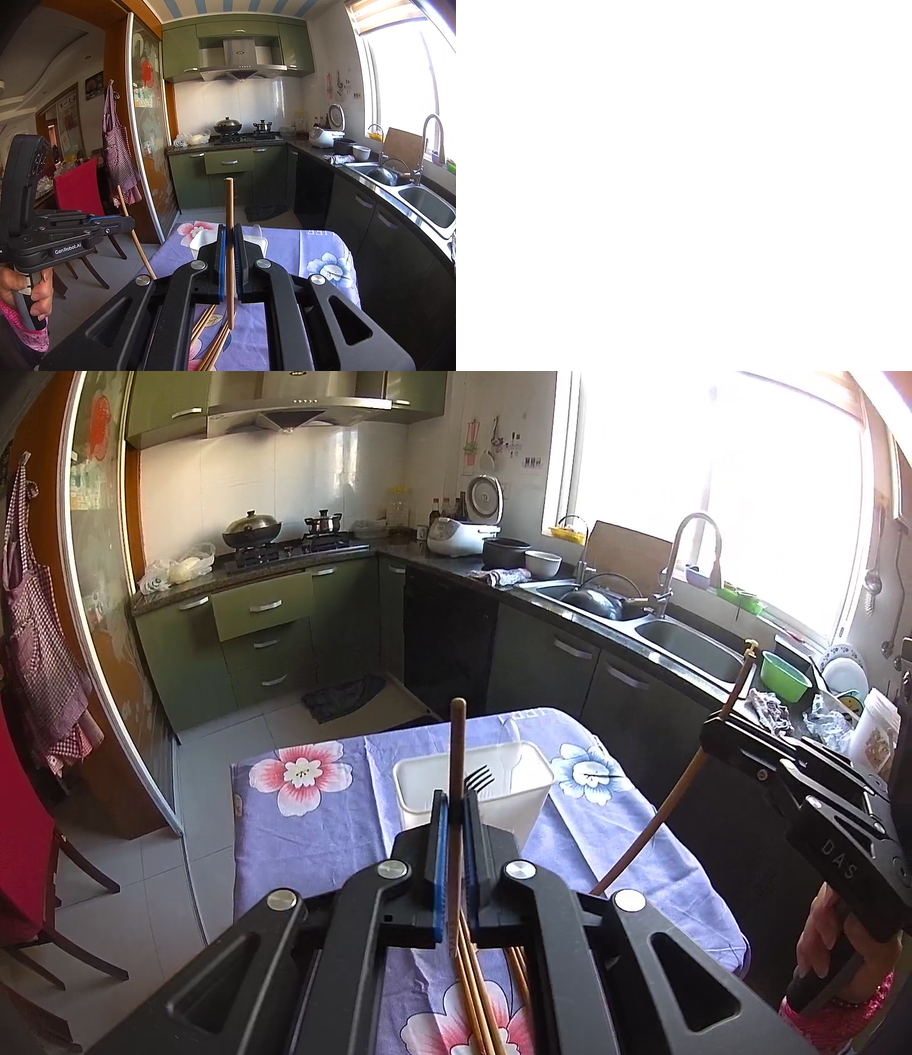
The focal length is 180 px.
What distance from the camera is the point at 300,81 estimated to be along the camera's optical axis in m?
1.933

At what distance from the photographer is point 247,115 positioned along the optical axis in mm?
2131

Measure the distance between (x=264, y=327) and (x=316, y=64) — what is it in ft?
7.629

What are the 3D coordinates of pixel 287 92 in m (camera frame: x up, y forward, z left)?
(1.285, 2.010, -0.818)

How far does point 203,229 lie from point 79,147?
304.5cm

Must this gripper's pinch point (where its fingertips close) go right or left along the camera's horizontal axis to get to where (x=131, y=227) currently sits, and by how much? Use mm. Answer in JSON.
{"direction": "left", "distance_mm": 114}

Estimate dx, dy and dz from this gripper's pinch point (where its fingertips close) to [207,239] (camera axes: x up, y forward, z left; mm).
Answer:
(-69, 219, 39)

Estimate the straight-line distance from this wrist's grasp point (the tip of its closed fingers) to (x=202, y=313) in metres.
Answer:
0.314

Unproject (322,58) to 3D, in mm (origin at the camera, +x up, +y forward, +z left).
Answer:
(1478, 1366, -1098)

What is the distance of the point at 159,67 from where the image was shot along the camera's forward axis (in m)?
1.514

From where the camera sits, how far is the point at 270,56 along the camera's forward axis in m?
1.779

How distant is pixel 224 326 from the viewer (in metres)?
0.285

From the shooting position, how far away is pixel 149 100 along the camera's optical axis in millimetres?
1362

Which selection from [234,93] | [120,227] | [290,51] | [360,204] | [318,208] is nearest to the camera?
[120,227]

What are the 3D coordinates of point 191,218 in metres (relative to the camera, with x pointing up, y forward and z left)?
(-0.348, 2.008, 0.410)

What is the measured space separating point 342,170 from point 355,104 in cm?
88.7

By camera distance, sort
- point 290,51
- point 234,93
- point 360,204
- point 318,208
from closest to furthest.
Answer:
point 360,204 → point 318,208 → point 290,51 → point 234,93

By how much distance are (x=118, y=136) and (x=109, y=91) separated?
0.390 meters

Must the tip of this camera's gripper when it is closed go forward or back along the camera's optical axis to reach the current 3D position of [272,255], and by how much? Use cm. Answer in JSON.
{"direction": "forward", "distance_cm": 34.5}

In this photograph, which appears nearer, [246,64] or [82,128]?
[246,64]

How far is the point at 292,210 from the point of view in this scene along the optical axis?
5.980 feet

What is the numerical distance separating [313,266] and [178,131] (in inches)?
86.67

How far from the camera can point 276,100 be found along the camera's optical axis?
6.763 ft

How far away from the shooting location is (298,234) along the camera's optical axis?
543 millimetres

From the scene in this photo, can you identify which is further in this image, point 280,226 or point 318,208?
point 280,226

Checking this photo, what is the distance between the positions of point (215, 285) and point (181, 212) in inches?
84.05
